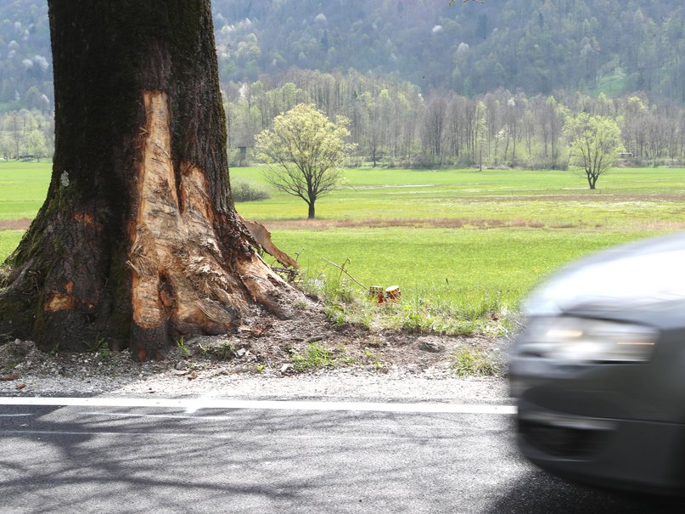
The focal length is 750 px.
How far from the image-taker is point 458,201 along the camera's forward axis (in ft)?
230

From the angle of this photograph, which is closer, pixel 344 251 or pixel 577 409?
pixel 577 409

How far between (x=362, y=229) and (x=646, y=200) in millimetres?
34413

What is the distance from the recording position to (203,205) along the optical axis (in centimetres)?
651

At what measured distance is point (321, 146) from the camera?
58.5 m

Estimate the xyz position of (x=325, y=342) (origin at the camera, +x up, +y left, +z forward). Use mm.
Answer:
(-713, 141, 6211)

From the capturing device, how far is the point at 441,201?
70.6m

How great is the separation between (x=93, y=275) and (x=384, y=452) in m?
3.23

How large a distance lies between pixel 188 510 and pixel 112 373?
2.56 m

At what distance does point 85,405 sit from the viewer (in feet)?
16.0

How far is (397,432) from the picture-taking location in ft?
14.1

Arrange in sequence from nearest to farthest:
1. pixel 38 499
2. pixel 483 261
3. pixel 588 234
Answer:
pixel 38 499, pixel 483 261, pixel 588 234

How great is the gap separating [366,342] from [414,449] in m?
2.28

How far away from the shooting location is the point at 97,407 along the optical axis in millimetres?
4827

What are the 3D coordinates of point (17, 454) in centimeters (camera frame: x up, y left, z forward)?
(-105, 173, 398)

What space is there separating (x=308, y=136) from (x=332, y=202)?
50.9 ft

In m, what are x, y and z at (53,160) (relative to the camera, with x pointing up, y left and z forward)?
(0.84, 2.54, 6.56)

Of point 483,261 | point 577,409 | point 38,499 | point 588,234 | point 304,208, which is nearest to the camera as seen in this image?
point 577,409

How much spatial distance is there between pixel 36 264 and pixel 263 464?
11.2 feet

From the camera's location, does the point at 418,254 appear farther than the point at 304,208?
No

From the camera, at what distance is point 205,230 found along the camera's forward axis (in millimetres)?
6476

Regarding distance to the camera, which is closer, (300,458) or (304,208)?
(300,458)

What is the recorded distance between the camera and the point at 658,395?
2561mm
